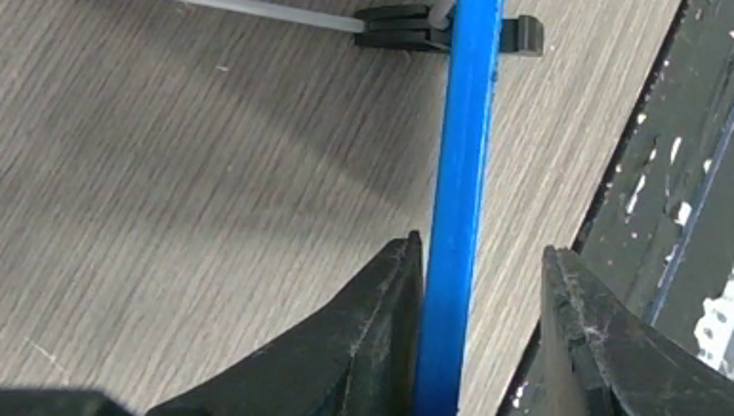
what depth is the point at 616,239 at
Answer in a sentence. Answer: It's 0.379 metres away.
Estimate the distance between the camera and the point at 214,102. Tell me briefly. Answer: Roughly 0.279 metres.
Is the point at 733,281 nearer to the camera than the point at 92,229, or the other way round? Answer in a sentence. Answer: The nearer one is the point at 92,229.
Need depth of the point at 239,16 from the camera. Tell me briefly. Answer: Depth: 0.279 metres.
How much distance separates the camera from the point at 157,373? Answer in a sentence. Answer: The depth is 0.283 metres.
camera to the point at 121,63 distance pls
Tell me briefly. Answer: Close to 0.264 metres.
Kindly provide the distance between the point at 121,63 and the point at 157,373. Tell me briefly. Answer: About 0.100 metres apart.
